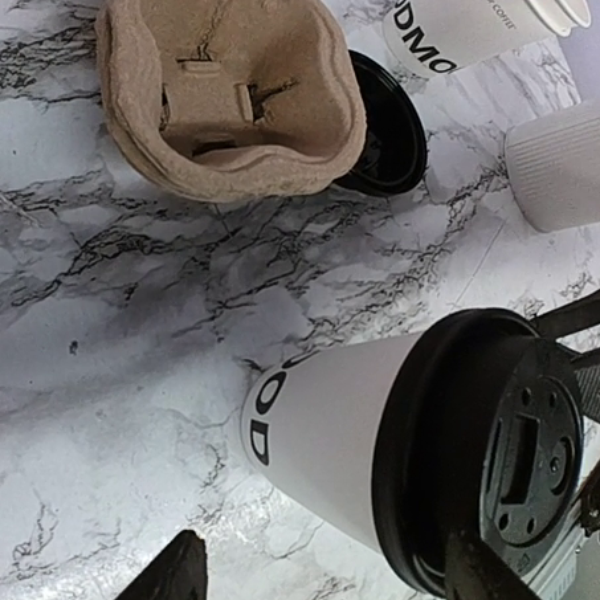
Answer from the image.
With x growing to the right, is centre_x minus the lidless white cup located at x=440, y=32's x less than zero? yes
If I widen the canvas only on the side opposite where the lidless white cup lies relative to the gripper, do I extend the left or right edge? left
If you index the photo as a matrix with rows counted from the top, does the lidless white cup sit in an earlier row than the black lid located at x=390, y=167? yes
